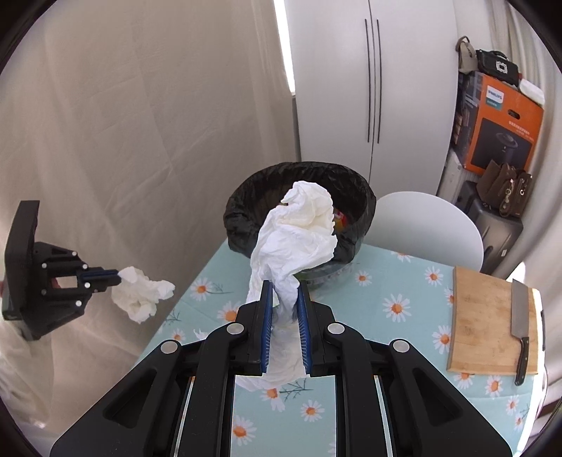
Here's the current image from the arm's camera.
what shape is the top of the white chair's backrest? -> it's a smooth rounded curve.
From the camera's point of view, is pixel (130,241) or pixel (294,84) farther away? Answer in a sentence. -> My answer is pixel (294,84).
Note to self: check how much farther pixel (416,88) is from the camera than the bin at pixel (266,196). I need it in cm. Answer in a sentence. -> Depth difference is 32.8 centimeters.
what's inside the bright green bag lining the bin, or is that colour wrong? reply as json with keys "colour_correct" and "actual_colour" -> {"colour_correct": false, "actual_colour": "black"}
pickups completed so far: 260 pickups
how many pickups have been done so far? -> 260 pickups
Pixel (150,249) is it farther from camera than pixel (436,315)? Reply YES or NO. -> YES
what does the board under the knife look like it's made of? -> it looks like it's made of wood.
